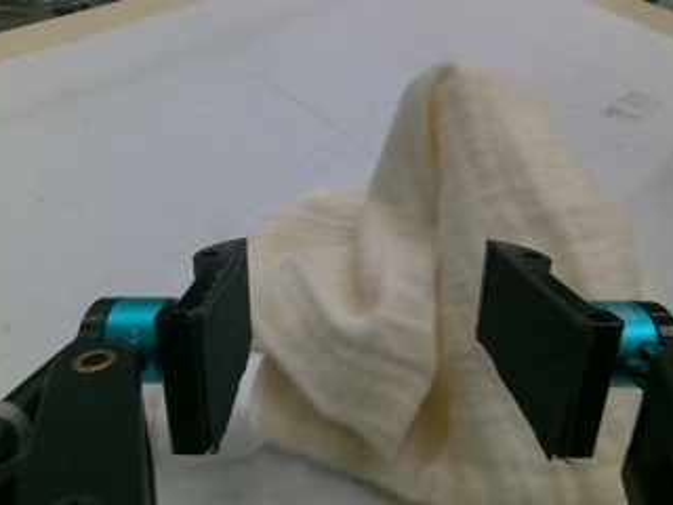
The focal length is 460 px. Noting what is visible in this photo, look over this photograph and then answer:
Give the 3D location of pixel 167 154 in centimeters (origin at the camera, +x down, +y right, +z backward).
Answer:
(-5.4, -9.3, -24.7)

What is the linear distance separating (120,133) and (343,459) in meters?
0.210

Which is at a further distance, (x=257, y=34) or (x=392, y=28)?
(x=392, y=28)

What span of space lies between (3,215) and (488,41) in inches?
13.95

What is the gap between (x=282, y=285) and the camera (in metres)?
0.171

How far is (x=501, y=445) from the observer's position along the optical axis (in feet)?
0.451

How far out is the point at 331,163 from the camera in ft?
0.836

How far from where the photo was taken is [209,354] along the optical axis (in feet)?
0.250

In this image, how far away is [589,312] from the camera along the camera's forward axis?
0.233 ft

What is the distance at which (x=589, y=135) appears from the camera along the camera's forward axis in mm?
296

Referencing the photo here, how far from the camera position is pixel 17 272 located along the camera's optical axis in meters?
0.191

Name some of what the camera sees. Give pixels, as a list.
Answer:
- cloth (434, 243)

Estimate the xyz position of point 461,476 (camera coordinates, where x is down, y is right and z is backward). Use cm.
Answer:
(7.2, 4.0, -14.7)

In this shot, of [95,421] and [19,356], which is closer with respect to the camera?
[95,421]

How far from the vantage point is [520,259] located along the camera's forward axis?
0.089 meters

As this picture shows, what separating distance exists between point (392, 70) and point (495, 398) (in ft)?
0.833

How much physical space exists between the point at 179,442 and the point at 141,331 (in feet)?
0.064

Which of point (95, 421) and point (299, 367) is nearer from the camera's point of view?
point (95, 421)
